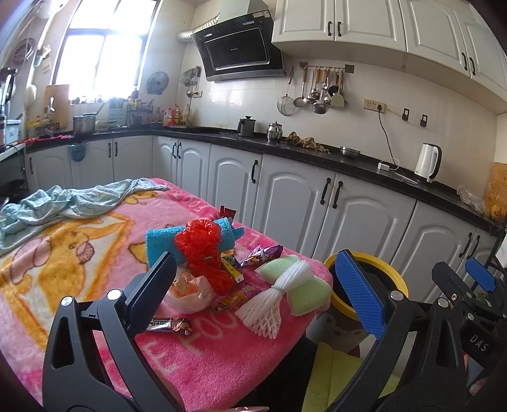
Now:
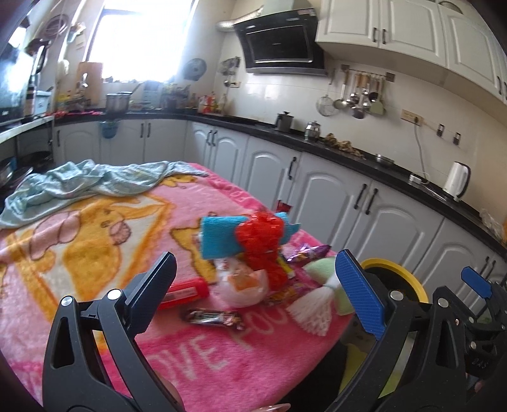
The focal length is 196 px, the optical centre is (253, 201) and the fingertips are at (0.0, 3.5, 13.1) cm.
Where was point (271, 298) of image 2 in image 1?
[219, 303]
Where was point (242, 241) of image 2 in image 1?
[181, 249]
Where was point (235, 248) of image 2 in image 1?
[179, 257]
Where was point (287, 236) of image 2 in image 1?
[229, 241]
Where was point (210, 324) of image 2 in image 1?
[160, 331]
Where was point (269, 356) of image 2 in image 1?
[217, 360]
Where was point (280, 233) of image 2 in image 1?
[216, 238]
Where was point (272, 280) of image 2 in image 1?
[215, 285]
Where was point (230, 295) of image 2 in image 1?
[172, 302]
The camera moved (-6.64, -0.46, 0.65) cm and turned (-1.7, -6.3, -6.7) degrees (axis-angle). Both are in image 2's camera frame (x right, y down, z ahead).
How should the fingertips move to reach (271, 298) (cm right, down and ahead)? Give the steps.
In image 1: (219, 303)
Lens distortion: too large to triangulate
Depth by eye ≈ 27.0 cm
Right of the camera ≈ 2.7 cm
Down from the camera ≈ 14.6 cm
From the fingertips = (right, down, depth) - fingertips = (2.7, 14.6, 27.0) - (0.0, 3.5, 13.1) = (2.7, 11.1, 13.9) cm
If I closed now, would that point be between the fingertips? no
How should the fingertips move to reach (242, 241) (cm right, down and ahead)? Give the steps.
In image 1: (181, 249)
Lens distortion: too large to triangulate
Depth by eye ≈ 26.6 cm
Right of the camera = (x - centre x) * depth / focal length = (242 - 253) * 26.6 / 196 = -1.5 cm
Down from the camera = (y - centre y) * depth / focal length = (241 - 201) * 26.6 / 196 = 5.4 cm
From the fingertips = (right, down, depth) - fingertips = (-1.5, 5.4, 26.6) - (0.0, 3.5, 13.1) = (-1.5, 1.9, 13.5) cm
If I closed now, would that point be between the fingertips? no
